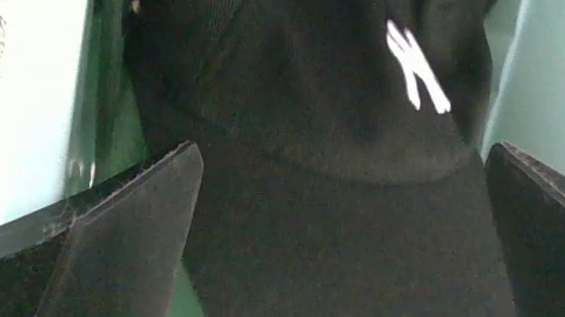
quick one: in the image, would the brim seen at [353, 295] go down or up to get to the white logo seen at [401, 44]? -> up
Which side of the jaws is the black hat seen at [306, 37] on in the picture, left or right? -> left
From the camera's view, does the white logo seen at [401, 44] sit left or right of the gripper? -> right
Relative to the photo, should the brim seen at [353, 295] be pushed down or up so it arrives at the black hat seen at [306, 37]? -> up
